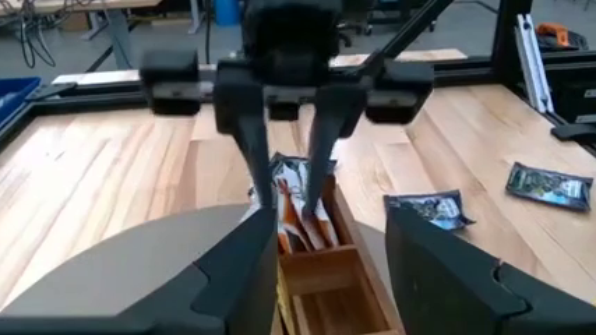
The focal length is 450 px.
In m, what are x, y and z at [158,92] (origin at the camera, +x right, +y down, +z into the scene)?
(-0.090, -0.048, 0.289)

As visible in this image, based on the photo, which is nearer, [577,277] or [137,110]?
[577,277]

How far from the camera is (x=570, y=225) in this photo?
417mm

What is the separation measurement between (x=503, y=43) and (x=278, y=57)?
1.740 ft

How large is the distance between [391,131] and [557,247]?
248 millimetres

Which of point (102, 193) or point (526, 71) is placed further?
point (526, 71)

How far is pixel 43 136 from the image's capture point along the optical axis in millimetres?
608

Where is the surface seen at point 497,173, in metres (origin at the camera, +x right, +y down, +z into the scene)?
(0.217, 0.007, 0.494)

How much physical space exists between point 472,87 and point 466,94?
0.115 ft

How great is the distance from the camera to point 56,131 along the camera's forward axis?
24.37 inches

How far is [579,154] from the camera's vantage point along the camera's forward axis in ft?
1.716

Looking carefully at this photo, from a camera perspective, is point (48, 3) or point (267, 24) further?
point (48, 3)

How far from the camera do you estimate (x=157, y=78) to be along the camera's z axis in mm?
274

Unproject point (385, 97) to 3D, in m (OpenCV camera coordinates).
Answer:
(0.059, -0.047, 0.302)

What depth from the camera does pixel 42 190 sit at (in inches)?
19.56

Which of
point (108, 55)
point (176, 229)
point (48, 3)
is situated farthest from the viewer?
point (108, 55)

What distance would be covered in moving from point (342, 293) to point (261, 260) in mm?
275

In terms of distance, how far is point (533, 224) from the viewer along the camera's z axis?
0.420 m

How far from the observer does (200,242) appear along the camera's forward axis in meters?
0.413

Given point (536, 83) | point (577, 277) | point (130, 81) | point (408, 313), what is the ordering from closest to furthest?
point (408, 313), point (577, 277), point (536, 83), point (130, 81)

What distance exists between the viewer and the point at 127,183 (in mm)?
503

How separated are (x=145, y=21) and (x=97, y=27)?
40.7 cm

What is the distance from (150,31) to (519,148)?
12.132ft
